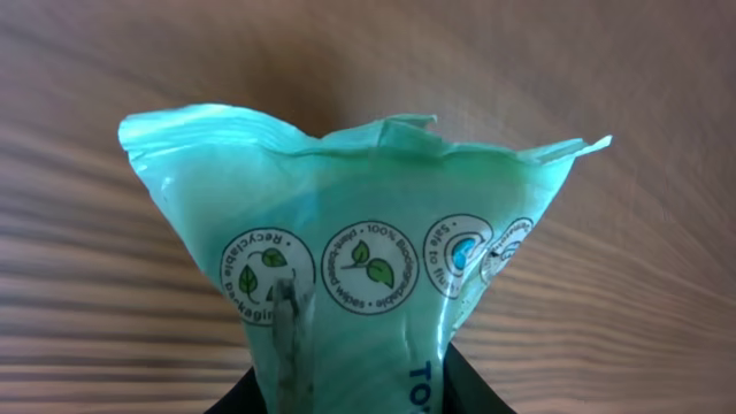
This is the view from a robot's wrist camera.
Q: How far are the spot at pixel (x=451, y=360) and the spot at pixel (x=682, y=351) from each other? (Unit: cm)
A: Approximately 33.3 centimeters.
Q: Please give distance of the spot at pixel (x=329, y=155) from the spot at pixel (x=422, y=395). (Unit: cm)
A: Approximately 4.3 centimeters.
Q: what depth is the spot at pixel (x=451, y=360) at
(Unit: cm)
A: Approximately 7.1 centimeters.
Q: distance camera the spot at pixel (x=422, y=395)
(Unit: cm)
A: Approximately 6.2 centimeters.
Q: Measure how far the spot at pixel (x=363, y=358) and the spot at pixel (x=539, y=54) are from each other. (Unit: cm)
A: Approximately 10.8 centimeters.
